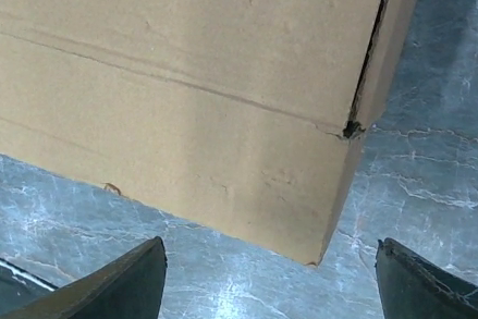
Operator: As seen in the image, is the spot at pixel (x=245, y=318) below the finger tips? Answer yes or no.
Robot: yes
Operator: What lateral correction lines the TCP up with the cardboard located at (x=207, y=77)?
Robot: left 22 mm
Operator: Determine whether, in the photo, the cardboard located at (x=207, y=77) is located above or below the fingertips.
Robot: above
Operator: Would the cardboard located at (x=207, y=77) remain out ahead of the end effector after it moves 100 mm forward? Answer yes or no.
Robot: no
